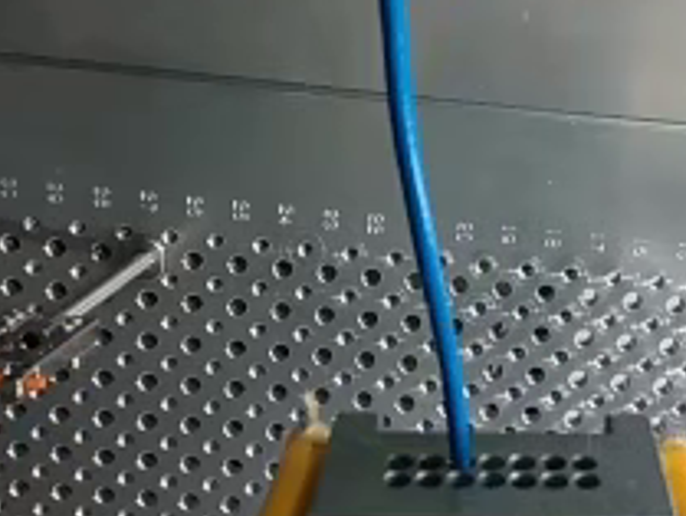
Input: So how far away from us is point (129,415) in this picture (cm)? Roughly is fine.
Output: 48 cm
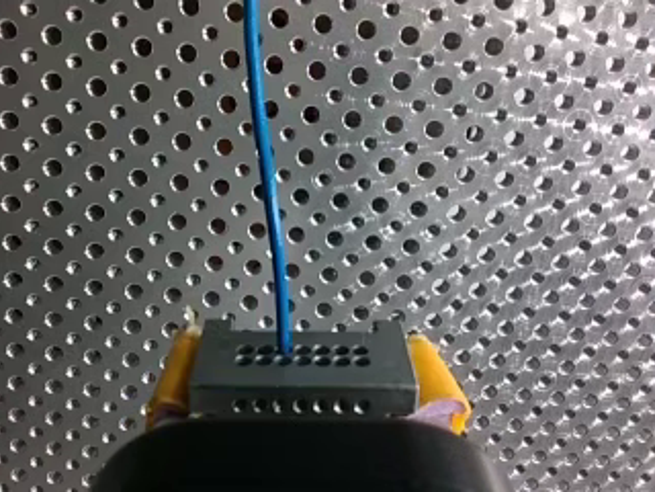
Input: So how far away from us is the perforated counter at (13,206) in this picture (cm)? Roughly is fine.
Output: 30 cm
